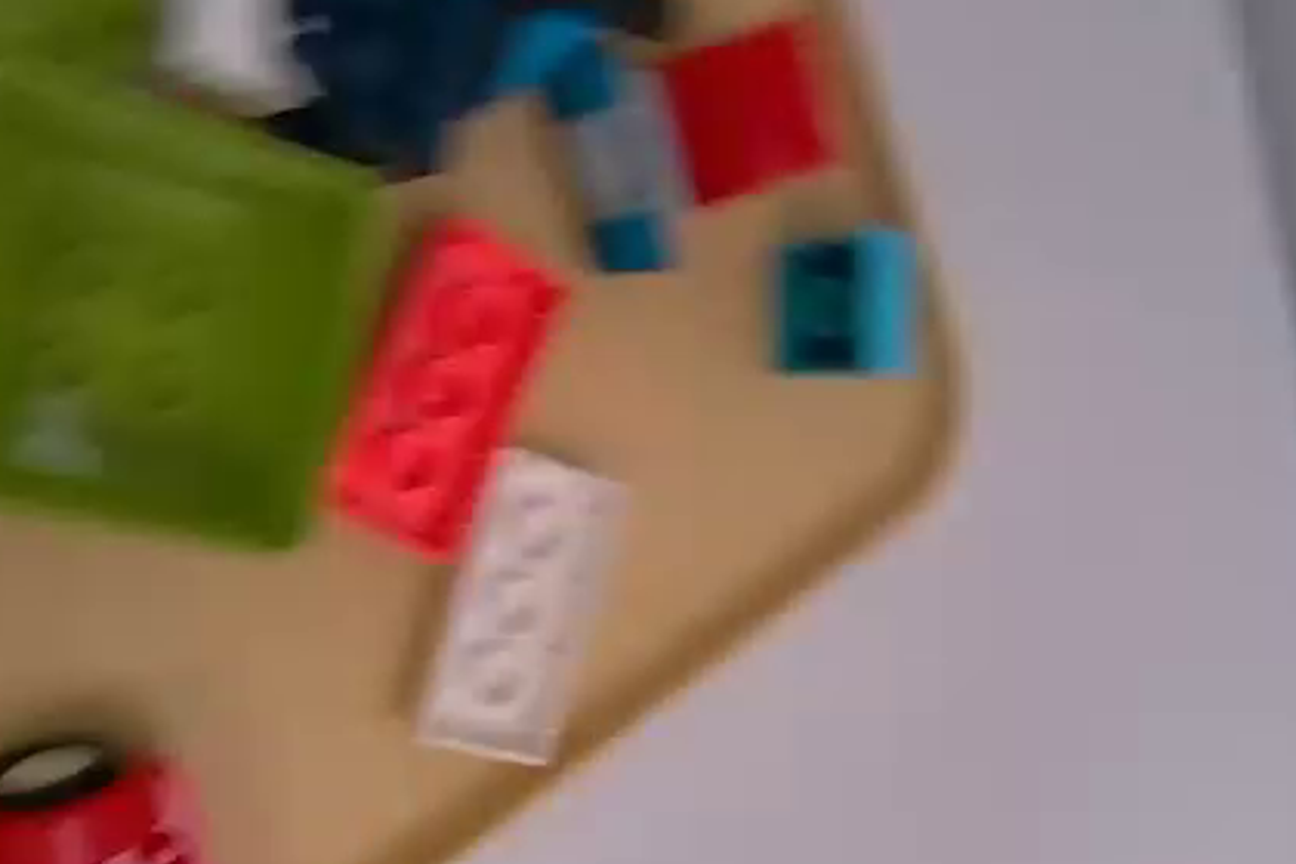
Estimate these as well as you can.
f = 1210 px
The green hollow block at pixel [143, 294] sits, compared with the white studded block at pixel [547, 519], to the left in the photo.
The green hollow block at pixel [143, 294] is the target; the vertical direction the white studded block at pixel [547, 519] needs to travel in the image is up.
